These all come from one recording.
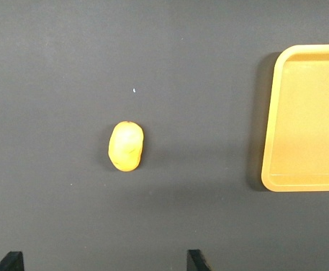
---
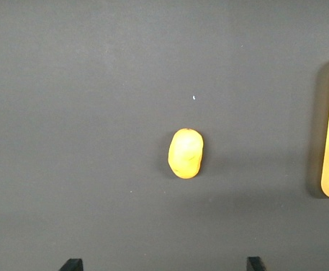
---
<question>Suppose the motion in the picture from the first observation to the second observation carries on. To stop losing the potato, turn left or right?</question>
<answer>right</answer>
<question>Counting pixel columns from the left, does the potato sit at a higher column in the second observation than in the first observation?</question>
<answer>yes</answer>
